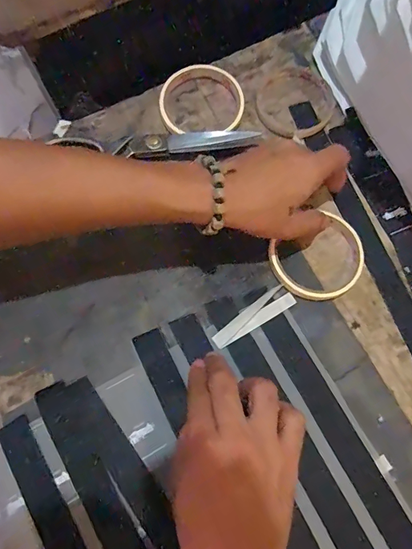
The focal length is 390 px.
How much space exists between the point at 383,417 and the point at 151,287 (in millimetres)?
230

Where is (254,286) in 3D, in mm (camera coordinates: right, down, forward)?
(46, 10, 368)

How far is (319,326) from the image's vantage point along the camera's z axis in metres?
0.361

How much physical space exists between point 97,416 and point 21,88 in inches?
38.23

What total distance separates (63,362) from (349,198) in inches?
12.53

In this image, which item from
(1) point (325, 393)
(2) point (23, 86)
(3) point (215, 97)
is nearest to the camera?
(1) point (325, 393)

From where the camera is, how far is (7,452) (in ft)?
1.043

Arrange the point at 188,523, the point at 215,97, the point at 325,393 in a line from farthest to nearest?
the point at 215,97
the point at 325,393
the point at 188,523

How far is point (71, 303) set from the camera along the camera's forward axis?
358 mm

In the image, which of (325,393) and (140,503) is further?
(325,393)

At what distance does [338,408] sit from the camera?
0.339 m

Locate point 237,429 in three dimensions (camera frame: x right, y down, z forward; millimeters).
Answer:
(21, 103, 267)

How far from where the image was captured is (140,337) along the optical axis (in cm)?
35.2

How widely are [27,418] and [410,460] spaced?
32.0 cm

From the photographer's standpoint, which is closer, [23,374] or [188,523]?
[188,523]

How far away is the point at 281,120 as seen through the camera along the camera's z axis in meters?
0.417

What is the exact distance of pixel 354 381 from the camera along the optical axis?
345 mm

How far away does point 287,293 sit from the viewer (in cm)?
36.6

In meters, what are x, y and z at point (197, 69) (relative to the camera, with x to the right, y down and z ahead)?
(-0.009, -0.223, 0.413)

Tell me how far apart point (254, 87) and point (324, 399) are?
1.078 feet

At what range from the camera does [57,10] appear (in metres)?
0.403

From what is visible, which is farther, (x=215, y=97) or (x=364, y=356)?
(x=215, y=97)

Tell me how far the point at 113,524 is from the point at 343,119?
0.432m
